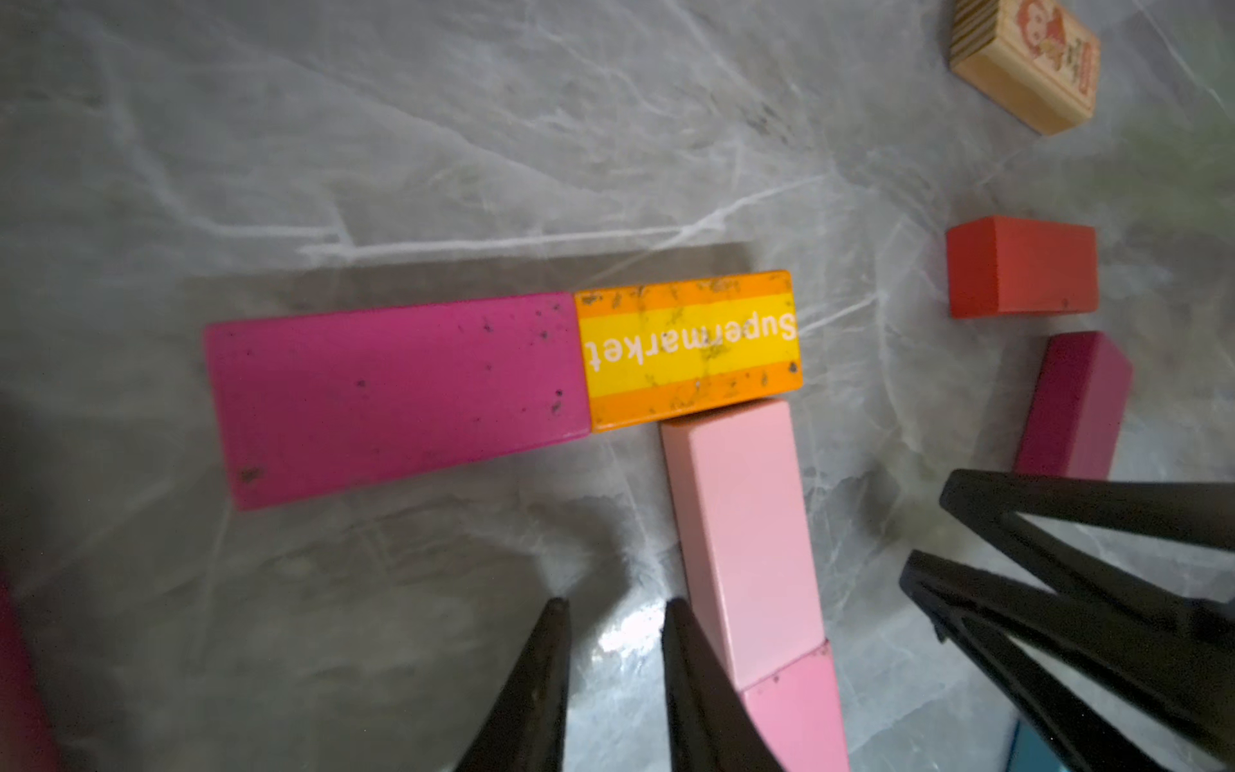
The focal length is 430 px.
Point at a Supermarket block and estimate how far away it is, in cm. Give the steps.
Pixel: (688, 350)
Opposite edges: (682, 282), (699, 410)
Size in pixels = √((699 − 682)² + (410 − 282)²) = 129 px
Real size ≈ 2.7 cm
Distance from the camera = focal length × real size / size in pixels = 430 × 2.7 / 129 = 9.0 cm
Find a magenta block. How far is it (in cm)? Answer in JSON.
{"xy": [393, 394], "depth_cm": 7.6}
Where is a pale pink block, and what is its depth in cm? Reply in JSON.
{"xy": [742, 536], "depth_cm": 10.2}
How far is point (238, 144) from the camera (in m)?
0.08
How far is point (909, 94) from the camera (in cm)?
14.5
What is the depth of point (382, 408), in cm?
7.5
